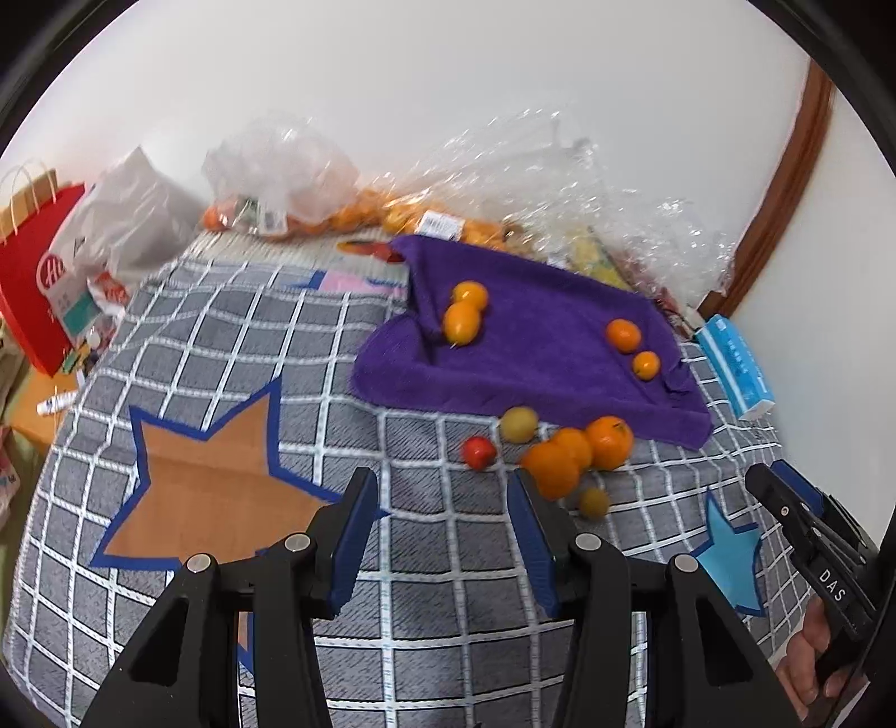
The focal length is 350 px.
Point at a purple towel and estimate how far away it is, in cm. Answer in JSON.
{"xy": [539, 352], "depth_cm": 32.2}
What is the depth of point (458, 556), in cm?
18.5
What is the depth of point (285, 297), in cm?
29.0
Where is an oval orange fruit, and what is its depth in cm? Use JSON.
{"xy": [611, 438], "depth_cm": 23.7}
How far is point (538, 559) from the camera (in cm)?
7.8
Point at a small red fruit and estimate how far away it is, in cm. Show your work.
Position in the image: (477, 451)
Opposite edges: (467, 439), (489, 465)
Size in the image = sqrt((489 - 467)^2 + (465 - 439)^2) = 34 px
Actual size: about 2.3 cm
Distance from the camera = focal length * actual size / size in the image = 350 * 2.3 / 34 = 23.7 cm
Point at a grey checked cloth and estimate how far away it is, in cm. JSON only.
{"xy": [443, 638], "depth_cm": 14.9}
